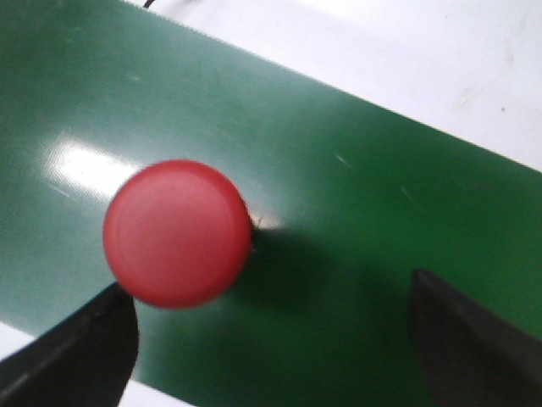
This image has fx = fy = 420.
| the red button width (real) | 2.9cm. |
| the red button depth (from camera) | 8.3cm. |
